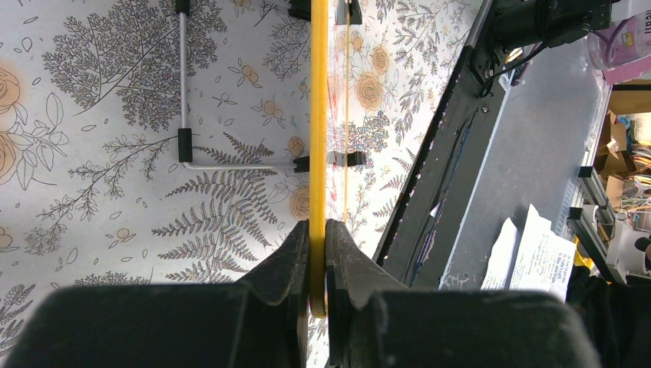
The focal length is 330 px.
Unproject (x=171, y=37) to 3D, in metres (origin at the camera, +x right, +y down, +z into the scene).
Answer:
(-0.119, -0.115, 0.250)

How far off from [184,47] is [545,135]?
2.224 ft

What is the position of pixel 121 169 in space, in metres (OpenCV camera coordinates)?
(-0.148, -0.013, 0.235)

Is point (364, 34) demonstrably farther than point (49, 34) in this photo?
Yes

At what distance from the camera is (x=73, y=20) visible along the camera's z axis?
0.215 meters

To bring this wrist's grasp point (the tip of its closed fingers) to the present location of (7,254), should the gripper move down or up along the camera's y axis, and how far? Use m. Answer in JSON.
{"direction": "down", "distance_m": 0.022}

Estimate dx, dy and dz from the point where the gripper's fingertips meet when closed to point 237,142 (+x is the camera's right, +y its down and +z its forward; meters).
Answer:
(-0.075, -0.058, 0.135)

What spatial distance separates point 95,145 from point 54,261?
81 millimetres

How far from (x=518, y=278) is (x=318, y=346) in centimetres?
42.2

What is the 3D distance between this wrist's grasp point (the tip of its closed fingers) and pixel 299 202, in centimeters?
17.8

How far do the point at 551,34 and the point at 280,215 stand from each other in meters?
0.441

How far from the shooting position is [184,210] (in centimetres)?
26.2

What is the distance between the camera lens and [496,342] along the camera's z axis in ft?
0.101

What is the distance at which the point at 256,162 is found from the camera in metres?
0.296

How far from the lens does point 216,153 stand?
0.275m

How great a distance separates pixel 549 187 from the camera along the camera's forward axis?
679 mm

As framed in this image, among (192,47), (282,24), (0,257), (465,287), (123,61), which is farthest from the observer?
(465,287)

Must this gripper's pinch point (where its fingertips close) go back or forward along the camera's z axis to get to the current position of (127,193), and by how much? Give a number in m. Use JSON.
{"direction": "forward", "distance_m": 0.088}

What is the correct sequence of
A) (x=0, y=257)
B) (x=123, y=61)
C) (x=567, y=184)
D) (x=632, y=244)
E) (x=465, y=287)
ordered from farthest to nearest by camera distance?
(x=632, y=244), (x=567, y=184), (x=465, y=287), (x=123, y=61), (x=0, y=257)

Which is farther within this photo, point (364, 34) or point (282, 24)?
point (364, 34)

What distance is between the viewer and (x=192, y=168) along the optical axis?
262mm

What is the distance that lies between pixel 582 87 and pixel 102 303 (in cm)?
99.1

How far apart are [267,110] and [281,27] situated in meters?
0.078

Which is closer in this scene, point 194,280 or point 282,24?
point 194,280

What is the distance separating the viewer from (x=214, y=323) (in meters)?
0.032

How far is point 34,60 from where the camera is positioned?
0.205m

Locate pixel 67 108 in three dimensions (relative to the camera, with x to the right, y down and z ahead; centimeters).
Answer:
(-17.2, -5.2, 21.5)
